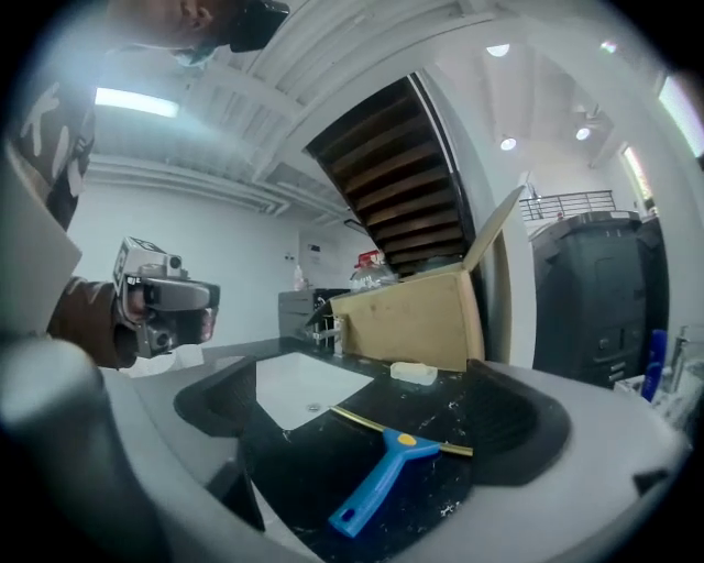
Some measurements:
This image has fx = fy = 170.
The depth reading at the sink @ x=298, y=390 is 394mm.
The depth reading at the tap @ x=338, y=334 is 632mm.
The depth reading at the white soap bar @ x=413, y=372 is 399mm.
